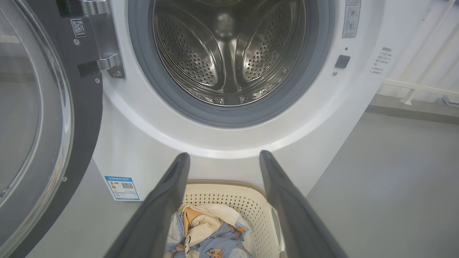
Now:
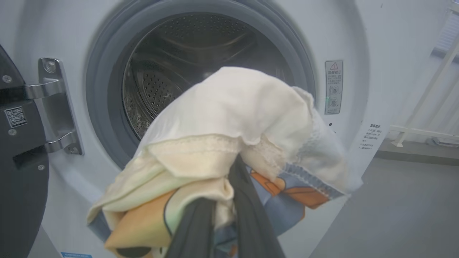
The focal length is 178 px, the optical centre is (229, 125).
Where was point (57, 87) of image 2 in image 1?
[105, 7]
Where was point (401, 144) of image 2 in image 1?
[409, 102]
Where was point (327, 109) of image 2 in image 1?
[345, 32]
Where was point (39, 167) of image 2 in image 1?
[96, 80]
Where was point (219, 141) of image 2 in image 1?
moved
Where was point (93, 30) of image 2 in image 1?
out of view
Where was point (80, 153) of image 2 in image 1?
[123, 77]
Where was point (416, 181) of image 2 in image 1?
[420, 136]
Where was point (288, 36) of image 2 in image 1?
out of view
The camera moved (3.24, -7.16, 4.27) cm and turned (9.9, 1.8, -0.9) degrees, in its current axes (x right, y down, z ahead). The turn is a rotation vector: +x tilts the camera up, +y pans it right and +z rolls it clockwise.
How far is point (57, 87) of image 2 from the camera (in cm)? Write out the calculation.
Same point in image 1: (105, 7)
Lens distortion: too large to triangulate
Depth by eye: about 19.6 cm
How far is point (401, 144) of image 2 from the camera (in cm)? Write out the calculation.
Same point in image 1: (409, 102)
Lens distortion: too large to triangulate
Depth by eye: about 126.7 cm
